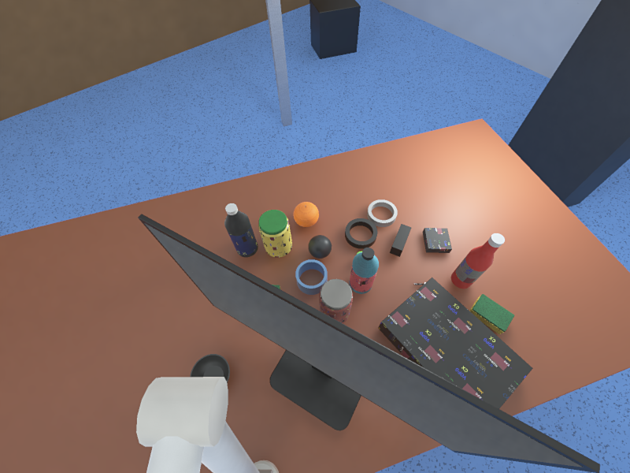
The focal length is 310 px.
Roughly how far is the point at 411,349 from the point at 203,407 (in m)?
0.608

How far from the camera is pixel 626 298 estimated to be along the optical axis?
88.8 cm

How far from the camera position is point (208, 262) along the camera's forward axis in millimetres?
455

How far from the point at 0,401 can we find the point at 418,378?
1033 mm

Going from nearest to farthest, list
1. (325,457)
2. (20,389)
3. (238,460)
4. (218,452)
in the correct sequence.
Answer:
(218,452) → (238,460) → (325,457) → (20,389)

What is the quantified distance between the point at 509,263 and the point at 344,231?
516 mm

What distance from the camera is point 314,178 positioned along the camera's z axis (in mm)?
1159

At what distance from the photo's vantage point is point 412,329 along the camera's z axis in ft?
2.609

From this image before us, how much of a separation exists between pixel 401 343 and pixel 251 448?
0.429m

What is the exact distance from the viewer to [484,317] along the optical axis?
83.6 cm

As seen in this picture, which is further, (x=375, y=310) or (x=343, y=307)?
(x=375, y=310)

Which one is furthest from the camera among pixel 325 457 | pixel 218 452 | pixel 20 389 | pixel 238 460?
pixel 20 389

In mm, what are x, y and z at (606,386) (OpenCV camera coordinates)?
(1318, 678, 1405)

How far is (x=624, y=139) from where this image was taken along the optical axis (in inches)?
57.49

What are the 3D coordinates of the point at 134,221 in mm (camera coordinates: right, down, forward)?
(-623, -53, 1071)

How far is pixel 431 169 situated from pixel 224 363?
3.155 feet

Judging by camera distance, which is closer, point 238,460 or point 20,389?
point 238,460

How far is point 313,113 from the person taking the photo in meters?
2.488

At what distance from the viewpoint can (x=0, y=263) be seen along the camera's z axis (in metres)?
0.992

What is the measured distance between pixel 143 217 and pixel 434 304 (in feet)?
2.337

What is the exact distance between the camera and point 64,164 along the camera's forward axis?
224.1cm

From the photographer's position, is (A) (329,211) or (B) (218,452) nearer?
(B) (218,452)

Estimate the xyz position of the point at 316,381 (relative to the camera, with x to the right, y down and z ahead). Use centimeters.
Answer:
(0.5, 36.3, 78.0)
